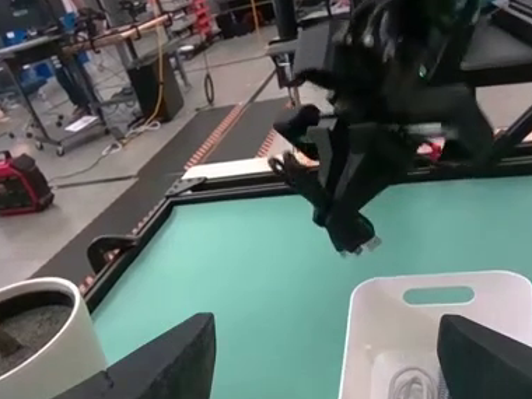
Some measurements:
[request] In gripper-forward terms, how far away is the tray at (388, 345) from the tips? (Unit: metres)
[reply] Roughly 0.260 metres ahead of the tips.
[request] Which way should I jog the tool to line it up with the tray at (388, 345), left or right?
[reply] Confirmed: right.
